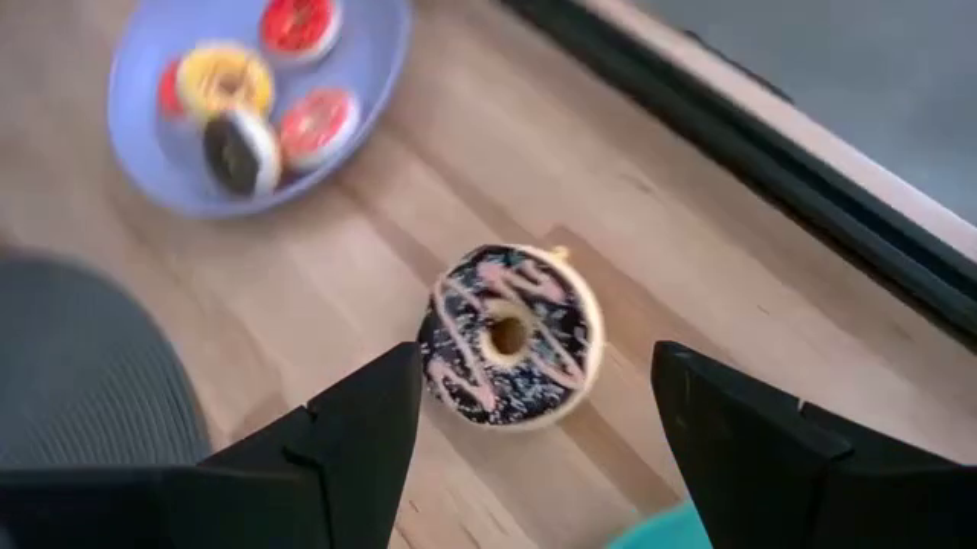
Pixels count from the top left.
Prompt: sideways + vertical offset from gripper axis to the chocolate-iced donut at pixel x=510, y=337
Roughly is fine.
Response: 1 cm left / 4 cm down.

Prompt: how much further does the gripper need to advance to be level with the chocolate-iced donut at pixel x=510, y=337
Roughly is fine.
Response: 10 cm.

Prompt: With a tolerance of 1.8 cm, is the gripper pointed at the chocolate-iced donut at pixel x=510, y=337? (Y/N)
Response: N.

